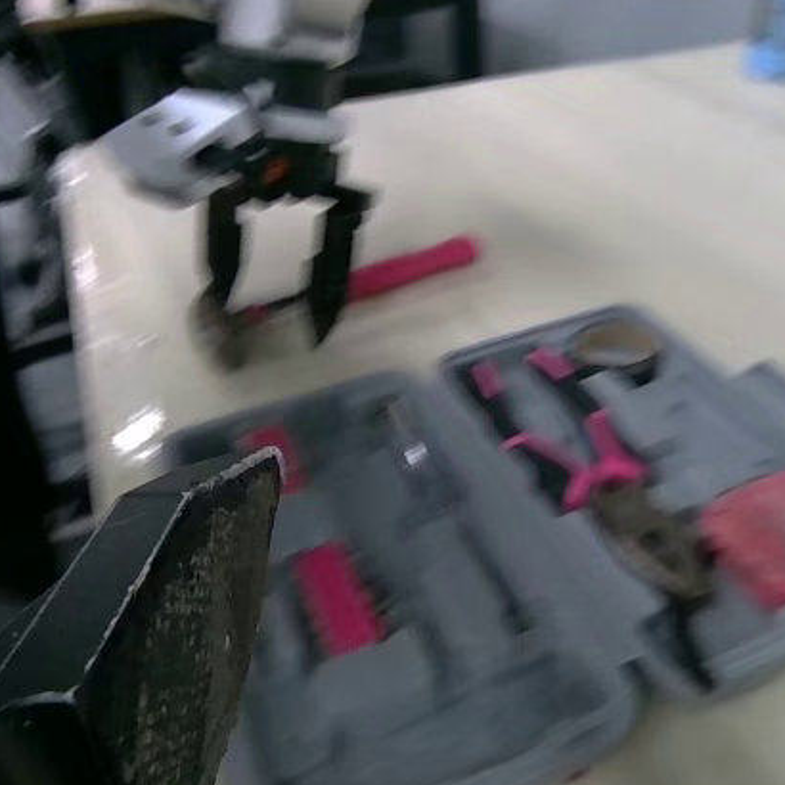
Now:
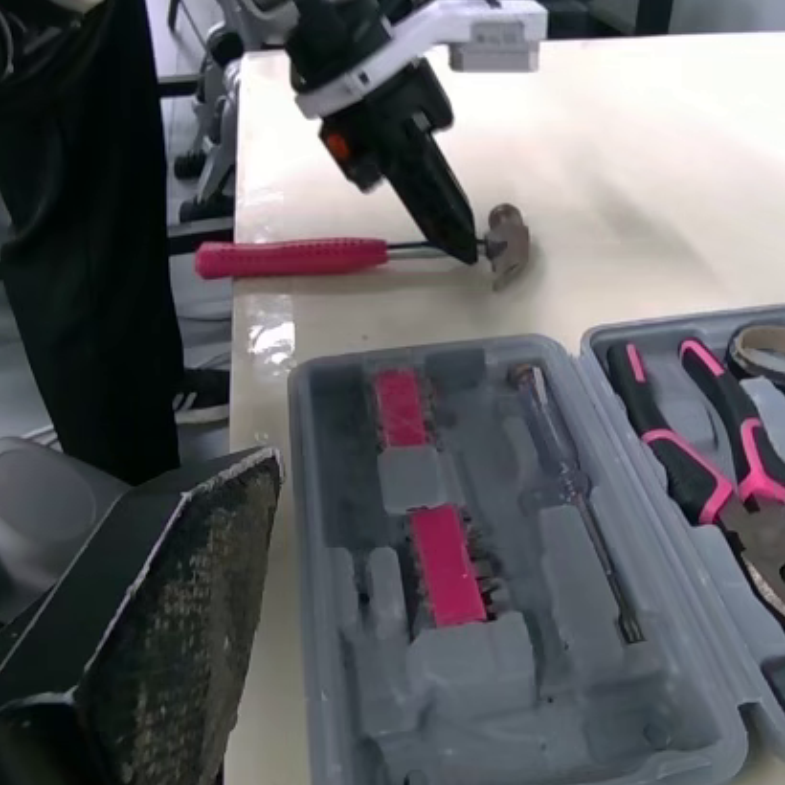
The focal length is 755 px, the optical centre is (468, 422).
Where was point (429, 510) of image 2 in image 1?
[310, 552]
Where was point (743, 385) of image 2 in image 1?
[585, 383]
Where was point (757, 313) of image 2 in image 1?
[592, 315]
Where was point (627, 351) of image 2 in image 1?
[477, 371]
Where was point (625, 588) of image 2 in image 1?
[505, 585]
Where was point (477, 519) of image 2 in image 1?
[358, 551]
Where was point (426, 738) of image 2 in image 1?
[339, 765]
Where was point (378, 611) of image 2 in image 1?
[274, 657]
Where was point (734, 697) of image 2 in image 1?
[617, 659]
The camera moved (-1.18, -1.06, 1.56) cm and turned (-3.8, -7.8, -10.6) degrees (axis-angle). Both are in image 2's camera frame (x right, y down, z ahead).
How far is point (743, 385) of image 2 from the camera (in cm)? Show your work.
Match in image 1: (585, 383)
Lens distortion: small
With the camera's turn undone = (585, 383) rotated by (3.8, 7.8, 10.6) degrees = (704, 364)
Disparity in x = 704 - 743 = -39 px
Pixels from centre = 704 - 468 = 236 px
Depth = (focal length · move right - pixels from centre · move ahead) / disparity = (755 · (-1.18) - 236 · 1.56) / (-39) = (-890.9 - 368.16) / (-39) = -1259.06 / (-39) = 32.3 cm
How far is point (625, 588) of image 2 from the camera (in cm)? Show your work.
Match in image 1: (505, 585)
Lens distortion: small
With the camera's turn undone = (505, 585) rotated by (3.8, 7.8, 10.6) degrees = (581, 549)
Disparity in x = 581 - 625 = -44 px
Pixels from centre = 581 - 468 = 113 px
Depth = (focal length · move right - pixels from centre · move ahead) / disparity = (755 · (-1.18) - 113 · 1.56) / (-44) = (-890.9 - 176.28) / (-44) = -1067.18 / (-44) = 24.3 cm
